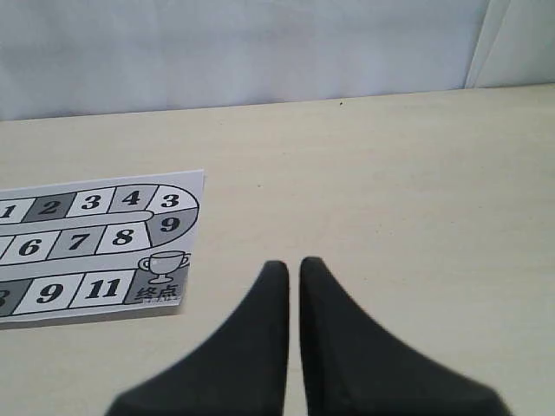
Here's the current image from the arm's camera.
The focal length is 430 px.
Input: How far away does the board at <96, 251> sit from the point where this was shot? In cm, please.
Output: The camera is 41.7 centimeters from the board at <96, 251>.
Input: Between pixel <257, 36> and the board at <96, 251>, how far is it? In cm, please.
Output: Straight line: 37.9 centimeters.
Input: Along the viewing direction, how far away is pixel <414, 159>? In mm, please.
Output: Roughly 517 millimeters.
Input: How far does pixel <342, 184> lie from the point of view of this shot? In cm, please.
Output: Looks like 48.4 centimeters.
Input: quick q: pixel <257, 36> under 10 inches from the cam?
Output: No.
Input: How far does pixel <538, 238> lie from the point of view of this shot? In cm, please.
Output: 39.2 centimeters from the camera.
